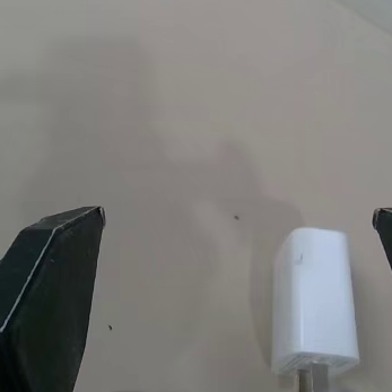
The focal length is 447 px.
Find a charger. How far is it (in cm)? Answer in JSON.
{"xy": [314, 301], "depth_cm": 16.3}
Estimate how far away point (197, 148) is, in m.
0.23
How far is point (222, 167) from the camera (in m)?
0.22
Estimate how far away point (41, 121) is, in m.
0.22
